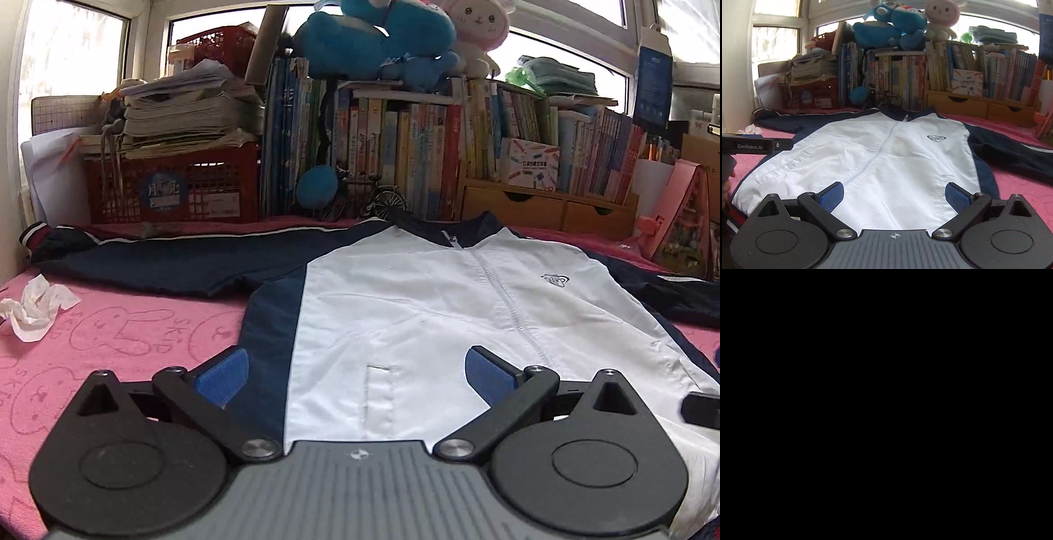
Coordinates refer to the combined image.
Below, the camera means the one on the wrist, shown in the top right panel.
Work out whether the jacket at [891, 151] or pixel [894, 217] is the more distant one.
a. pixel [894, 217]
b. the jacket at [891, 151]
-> b
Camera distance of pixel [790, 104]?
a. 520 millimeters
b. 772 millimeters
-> b
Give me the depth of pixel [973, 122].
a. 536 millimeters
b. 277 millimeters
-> a
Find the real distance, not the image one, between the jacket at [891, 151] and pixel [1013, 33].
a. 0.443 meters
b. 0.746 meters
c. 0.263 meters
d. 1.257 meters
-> b
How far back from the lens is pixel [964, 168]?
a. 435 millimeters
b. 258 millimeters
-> b
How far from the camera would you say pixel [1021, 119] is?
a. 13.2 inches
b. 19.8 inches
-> b
